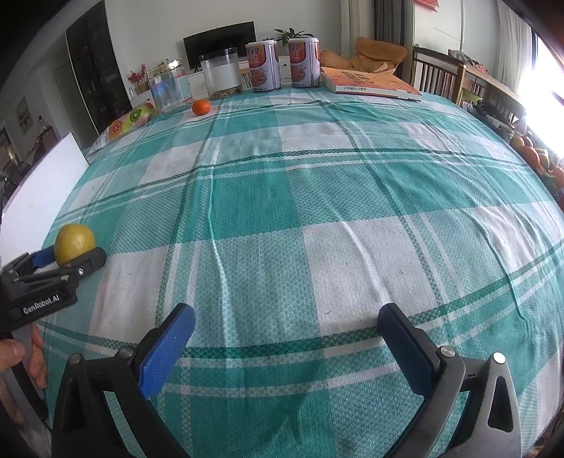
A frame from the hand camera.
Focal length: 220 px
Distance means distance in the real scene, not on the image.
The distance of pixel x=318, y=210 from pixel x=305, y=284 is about 6.0 cm.
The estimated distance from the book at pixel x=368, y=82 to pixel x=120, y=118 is 57.9 cm.
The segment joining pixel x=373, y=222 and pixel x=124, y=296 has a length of 19.3 cm.
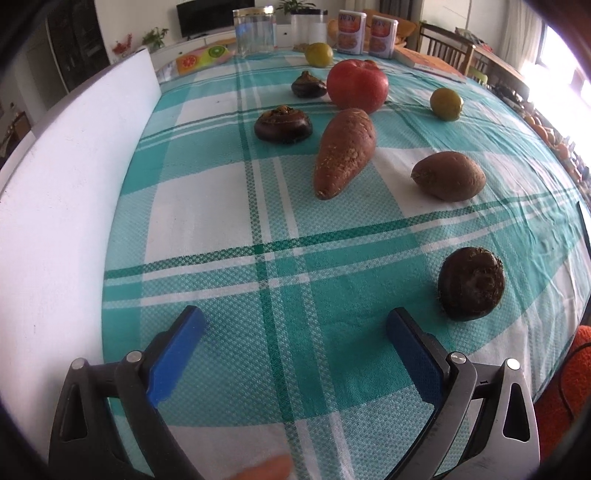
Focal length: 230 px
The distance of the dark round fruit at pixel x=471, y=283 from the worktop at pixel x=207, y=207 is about 17.0 cm.
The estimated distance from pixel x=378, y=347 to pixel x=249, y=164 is 15.4 cm.
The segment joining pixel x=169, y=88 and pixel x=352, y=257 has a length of 42.6 cm.
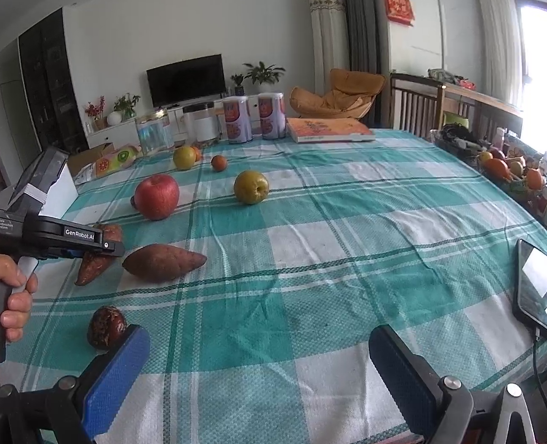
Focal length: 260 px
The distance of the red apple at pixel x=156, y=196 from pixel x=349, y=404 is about 32.6 cm.
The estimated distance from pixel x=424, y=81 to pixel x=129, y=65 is 296.9 cm.
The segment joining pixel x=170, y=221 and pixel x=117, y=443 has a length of 29.1 cm.
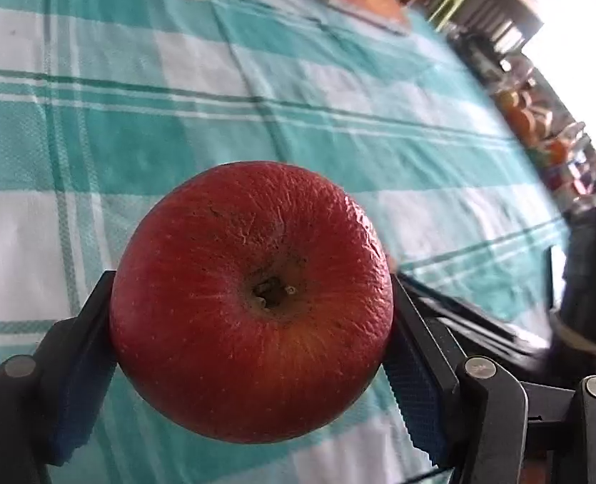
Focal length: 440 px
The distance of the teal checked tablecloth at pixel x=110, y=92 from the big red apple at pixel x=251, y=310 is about 25.9 cm.
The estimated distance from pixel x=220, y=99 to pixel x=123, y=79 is 8.4 cm.
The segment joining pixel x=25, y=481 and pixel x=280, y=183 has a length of 7.9 cm.
